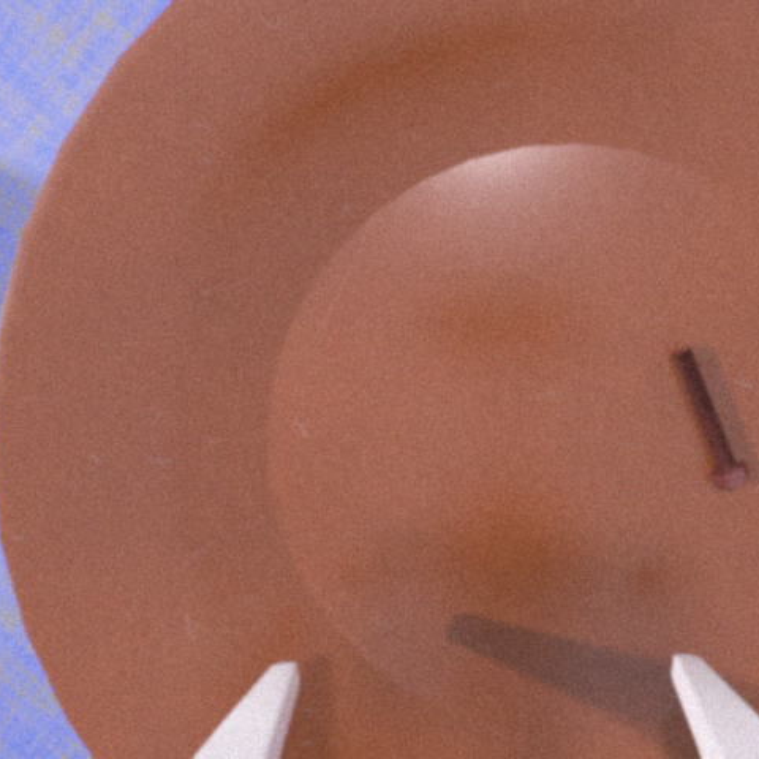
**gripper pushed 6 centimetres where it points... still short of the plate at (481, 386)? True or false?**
False.

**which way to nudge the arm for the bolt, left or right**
right

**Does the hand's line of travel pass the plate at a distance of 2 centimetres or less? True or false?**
False.

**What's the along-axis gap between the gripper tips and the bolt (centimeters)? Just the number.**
2.5

